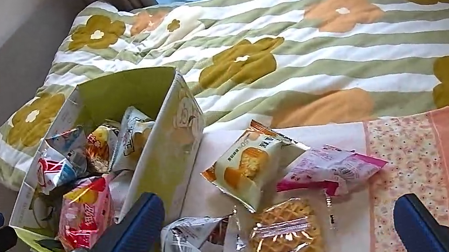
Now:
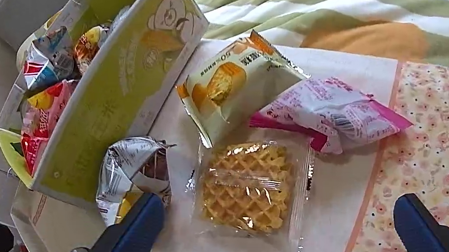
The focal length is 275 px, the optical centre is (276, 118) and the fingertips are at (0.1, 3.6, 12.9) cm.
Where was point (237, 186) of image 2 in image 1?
[282, 234]
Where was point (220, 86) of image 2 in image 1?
[250, 166]
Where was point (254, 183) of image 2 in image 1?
[294, 228]
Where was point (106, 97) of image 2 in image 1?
[152, 187]
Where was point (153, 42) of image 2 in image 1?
[177, 138]
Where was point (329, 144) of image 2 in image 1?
[341, 188]
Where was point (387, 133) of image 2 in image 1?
[374, 171]
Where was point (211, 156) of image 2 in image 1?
[251, 220]
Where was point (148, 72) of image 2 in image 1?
[176, 164]
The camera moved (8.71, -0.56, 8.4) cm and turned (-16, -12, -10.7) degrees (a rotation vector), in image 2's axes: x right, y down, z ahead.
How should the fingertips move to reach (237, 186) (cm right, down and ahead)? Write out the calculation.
Same point in image 1: (282, 234)
Lens distortion: small
Corrected for the turn = (282, 234) rotated by (16, 12, 10.7) degrees = (324, 157)
Disparity in x = 324 - 237 = 87 px
Pixels from centre = 324 - 276 = 48 px
Depth = (focal length * move right - pixels from centre * move ahead) / disparity = (275 * 8.71 - 48 * 8.4) / 87 = (2395.25 - 403.2) / 87 = 1992.05 / 87 = 22.9 cm
Right of the camera ~ -3.4 cm
Down from the camera ~ 5.9 cm
Offset = (right, down, depth) - fingertips = (-3.4, 5.9, 22.9) - (0.1, 3.6, 12.9) = (-3.5, 2.3, 10.0) cm
Would the fingertips close on that exact spot? no
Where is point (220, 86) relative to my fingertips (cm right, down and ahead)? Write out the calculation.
Same point in image 1: (250, 166)
Lens distortion: small
Corrected for the turn = (250, 166) rotated by (16, 12, 10.7) degrees = (307, 89)
Disparity in x = 307 - 220 = 87 px
Pixels from centre = 307 - 276 = 31 px
Depth = (focal length * move right - pixels from centre * move ahead) / disparity = (275 * 8.71 - 31 * 8.4) / 87 = (2395.25 - 260.4) / 87 = 2134.85 / 87 = 24.5 cm
Right of the camera ~ -5.1 cm
Down from the camera ~ -3.0 cm
Offset = (right, down, depth) - fingertips = (-5.1, -3.0, 24.5) - (0.1, 3.6, 12.9) = (-5.2, -6.6, 11.6) cm
Would the fingertips close on that exact spot? no
